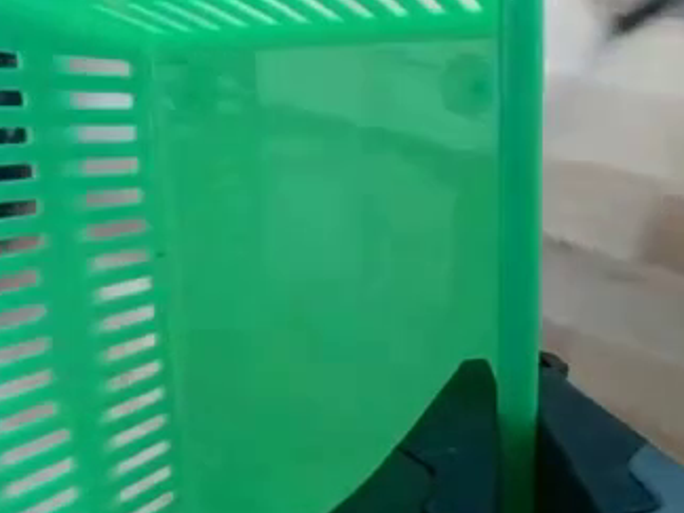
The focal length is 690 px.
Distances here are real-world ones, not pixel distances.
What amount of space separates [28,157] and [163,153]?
1.34 inches

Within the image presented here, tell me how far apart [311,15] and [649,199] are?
9.62 inches

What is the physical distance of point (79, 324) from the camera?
17.9 cm

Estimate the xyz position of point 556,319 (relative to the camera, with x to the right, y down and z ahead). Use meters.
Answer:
(0.114, 0.034, 0.351)

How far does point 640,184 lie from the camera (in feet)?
1.13

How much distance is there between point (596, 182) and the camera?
356 millimetres

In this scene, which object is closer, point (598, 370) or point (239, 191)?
point (239, 191)

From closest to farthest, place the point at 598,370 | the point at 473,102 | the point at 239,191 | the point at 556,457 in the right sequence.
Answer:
the point at 556,457, the point at 473,102, the point at 239,191, the point at 598,370

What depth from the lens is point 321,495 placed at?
187 mm

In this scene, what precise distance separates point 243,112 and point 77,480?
10.2cm

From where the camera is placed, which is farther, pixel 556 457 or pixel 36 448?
pixel 36 448

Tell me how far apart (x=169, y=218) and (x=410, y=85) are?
0.07 m

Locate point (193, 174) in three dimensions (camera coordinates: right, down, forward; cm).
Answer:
(-3.8, -2.2, 18.9)

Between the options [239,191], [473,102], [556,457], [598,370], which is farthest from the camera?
[598,370]

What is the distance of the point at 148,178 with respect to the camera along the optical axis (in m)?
0.19

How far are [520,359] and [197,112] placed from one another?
0.13 m

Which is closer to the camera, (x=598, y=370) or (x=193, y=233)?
(x=193, y=233)

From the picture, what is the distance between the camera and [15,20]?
163 millimetres

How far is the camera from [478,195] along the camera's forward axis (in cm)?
16.2

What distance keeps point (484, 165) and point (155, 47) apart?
3.62 inches

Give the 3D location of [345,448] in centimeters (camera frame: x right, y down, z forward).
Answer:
(0.1, 5.1, 18.3)

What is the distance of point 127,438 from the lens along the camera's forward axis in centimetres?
19.0

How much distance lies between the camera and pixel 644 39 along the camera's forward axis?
1.179 ft
